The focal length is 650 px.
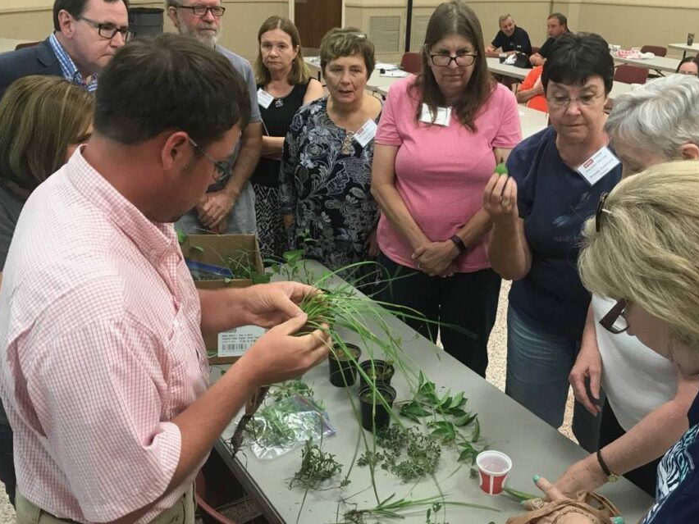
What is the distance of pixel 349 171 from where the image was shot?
8.47 ft

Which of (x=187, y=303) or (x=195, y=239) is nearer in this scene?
(x=187, y=303)

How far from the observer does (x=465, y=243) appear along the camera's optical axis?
7.57ft

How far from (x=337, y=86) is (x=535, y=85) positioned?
12.8 feet

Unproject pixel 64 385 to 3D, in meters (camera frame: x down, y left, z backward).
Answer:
(0.16, 0.38, -0.88)

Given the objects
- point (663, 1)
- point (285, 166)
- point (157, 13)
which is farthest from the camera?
point (663, 1)

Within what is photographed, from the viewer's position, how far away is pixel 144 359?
0.95 meters

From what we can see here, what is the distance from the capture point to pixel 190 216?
8.94 ft

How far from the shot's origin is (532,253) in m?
2.03

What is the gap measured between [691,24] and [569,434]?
32.8 ft

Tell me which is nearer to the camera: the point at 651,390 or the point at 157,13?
the point at 651,390

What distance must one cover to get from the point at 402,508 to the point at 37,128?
46.1 inches

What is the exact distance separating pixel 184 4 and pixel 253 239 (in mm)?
1351

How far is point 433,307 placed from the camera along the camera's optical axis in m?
2.54

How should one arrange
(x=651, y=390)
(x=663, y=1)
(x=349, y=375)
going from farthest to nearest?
(x=663, y=1), (x=349, y=375), (x=651, y=390)

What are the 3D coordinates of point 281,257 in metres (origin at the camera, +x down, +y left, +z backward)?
(-0.02, 0.29, -2.76)

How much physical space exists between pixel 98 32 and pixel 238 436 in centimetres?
154

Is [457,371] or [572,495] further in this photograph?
[457,371]

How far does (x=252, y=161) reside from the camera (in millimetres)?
2831

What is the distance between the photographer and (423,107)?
2345mm

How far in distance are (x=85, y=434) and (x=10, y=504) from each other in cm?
195

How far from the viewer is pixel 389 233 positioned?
248 cm

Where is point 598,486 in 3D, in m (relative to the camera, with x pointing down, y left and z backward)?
(0.49, -0.54, -1.40)
